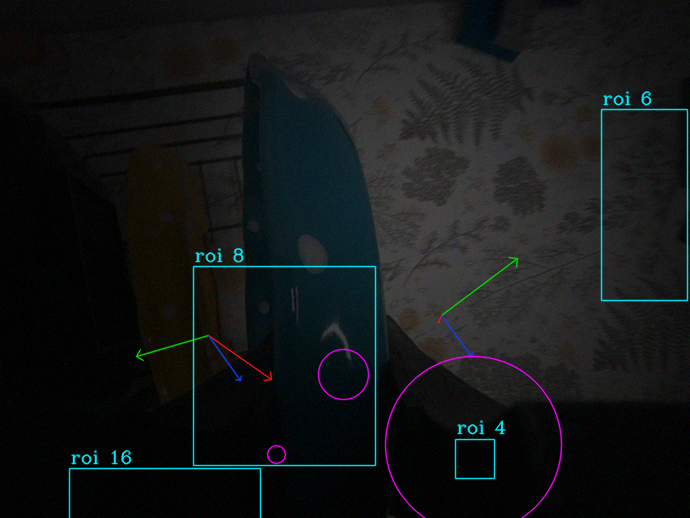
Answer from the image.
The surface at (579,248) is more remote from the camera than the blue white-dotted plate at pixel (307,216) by 38.8 centimetres.
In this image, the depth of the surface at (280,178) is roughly 8.5 centimetres.
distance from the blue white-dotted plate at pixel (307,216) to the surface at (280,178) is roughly 0.9 centimetres
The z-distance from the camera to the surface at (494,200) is 46.6 centimetres.
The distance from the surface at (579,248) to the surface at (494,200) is 10.3 centimetres.
